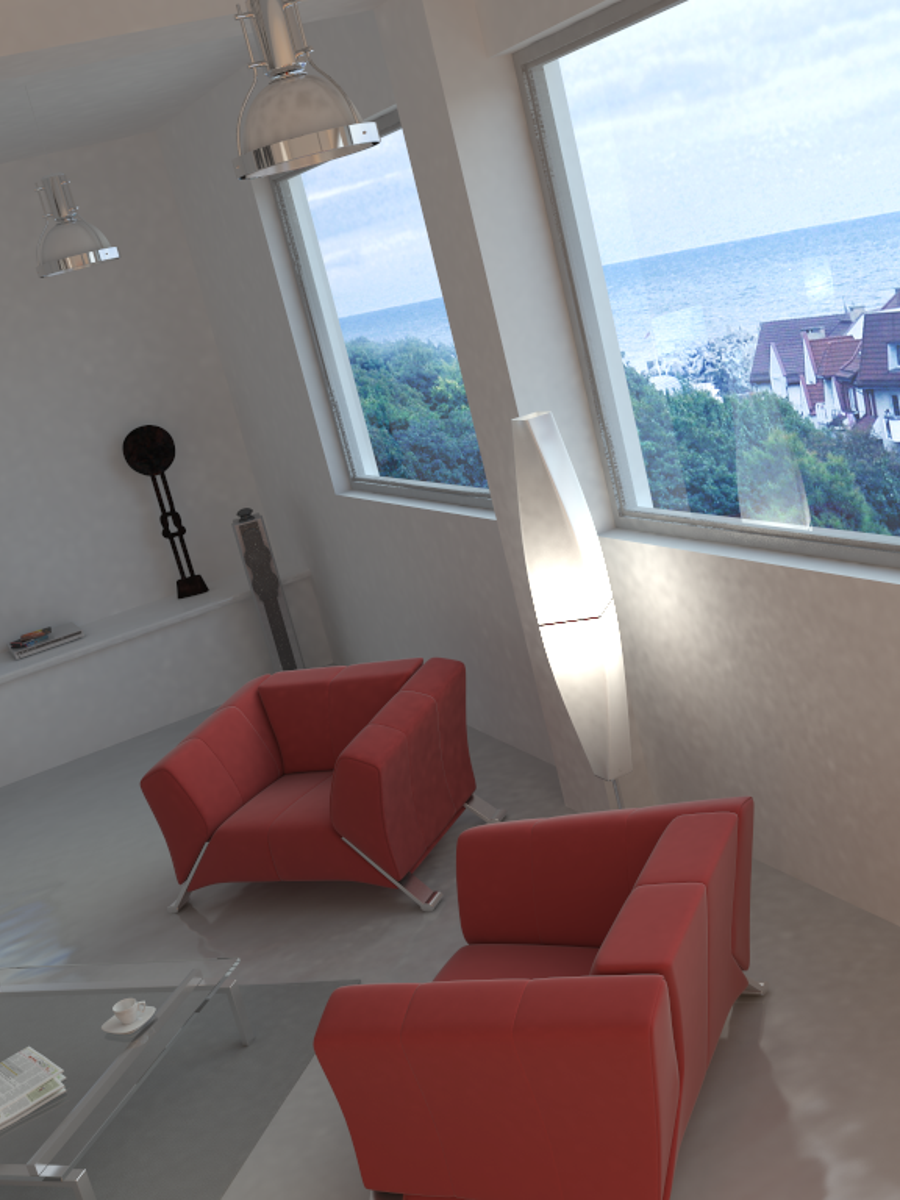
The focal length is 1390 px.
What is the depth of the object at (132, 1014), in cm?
448.4
